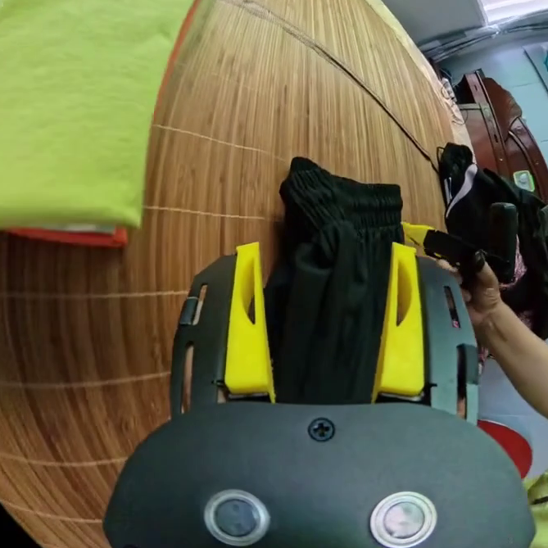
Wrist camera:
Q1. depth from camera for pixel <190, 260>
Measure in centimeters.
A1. 16.1

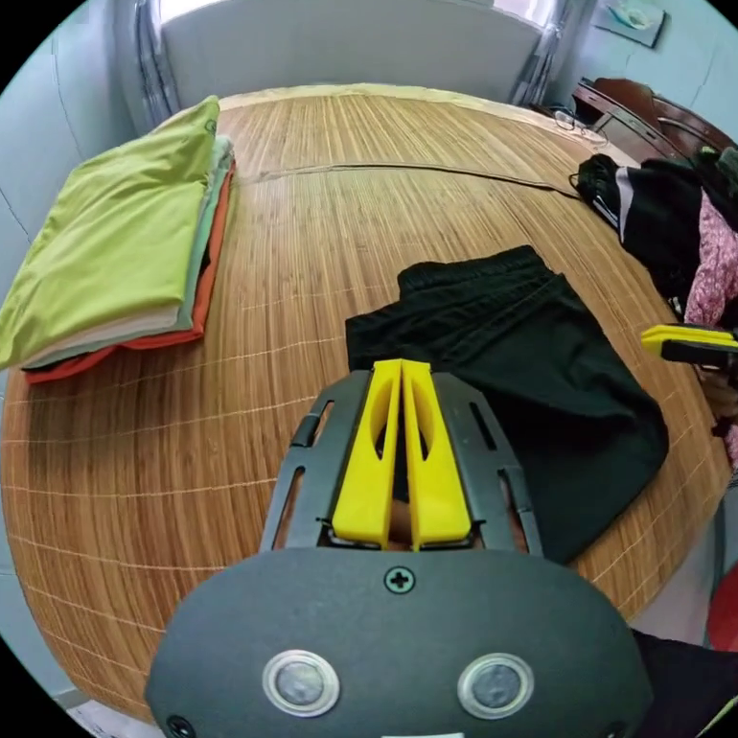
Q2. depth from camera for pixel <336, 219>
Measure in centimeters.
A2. 32.9

